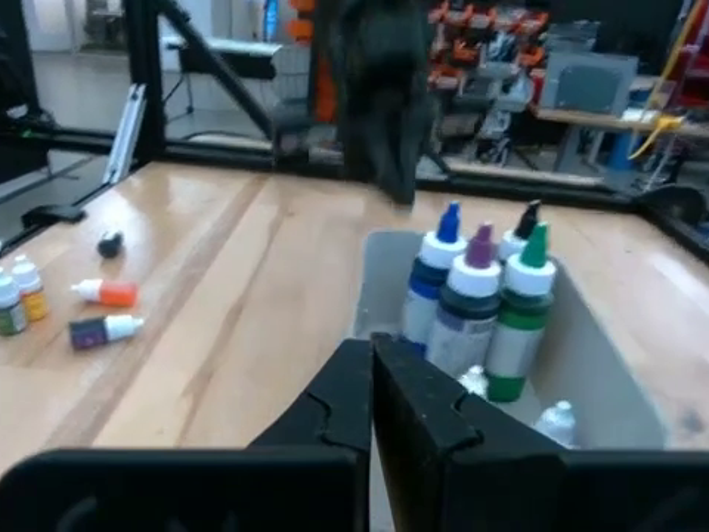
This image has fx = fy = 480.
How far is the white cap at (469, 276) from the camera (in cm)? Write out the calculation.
Physical size ≈ 2.8 cm
Opposite edges: (449, 273), (499, 281)
Size in pixels = √((499 - 449)² + (281 - 273)²) = 51 px
Depth = focal length × physical size / size in pixels = 480 × 2.8 / 51 = 26.4 cm
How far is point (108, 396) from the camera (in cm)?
29.3
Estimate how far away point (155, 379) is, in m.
0.31
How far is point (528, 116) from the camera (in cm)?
211.4
